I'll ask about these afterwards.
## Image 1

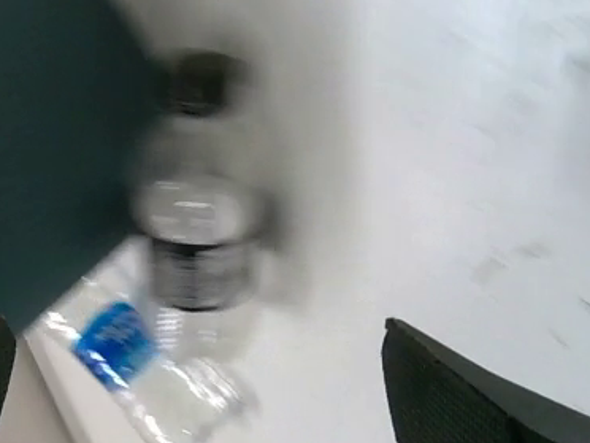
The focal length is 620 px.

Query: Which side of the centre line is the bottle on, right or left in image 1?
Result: left
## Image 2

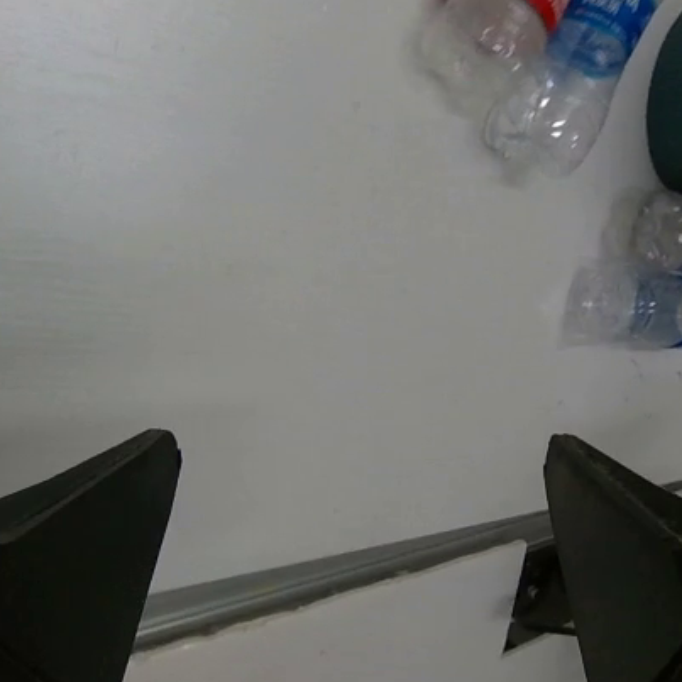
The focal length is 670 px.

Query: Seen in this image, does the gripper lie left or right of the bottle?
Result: left
